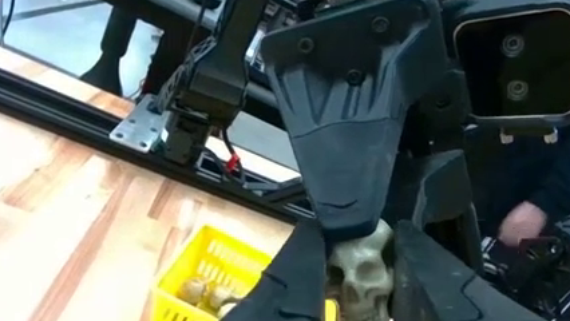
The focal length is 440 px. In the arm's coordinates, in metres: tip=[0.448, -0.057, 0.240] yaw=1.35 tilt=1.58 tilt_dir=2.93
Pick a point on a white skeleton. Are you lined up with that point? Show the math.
White skeleton: at (369, 301)
Spot straight below the gripper: (358, 241)
Gap right in the picture ≈ 0.002 m
Gap up in the picture ≈ -0.021 m
Picture right, in the arm's axes = (cos(yaw), sin(yaw)) = (cos(1.35), sin(1.35)) = (0.219, 0.976)
Picture up, in the arm's axes = (-sin(yaw), cos(yaw)) = (-0.976, 0.219)
Move = gap right · picture right + gap up · picture up = 0.002 · (0.219, 0.976) + (-0.021) · (-0.976, 0.219) = (0.021, -0.003) m
New position = tip + move = (0.448, -0.057) + (0.021, -0.003) = (0.469, -0.060) m
Distance to move = √(0.021² + (-0.003)²) = 0.021 m
Lined up (within 0.02 m)? 0.021 ≥ 0.02, so no
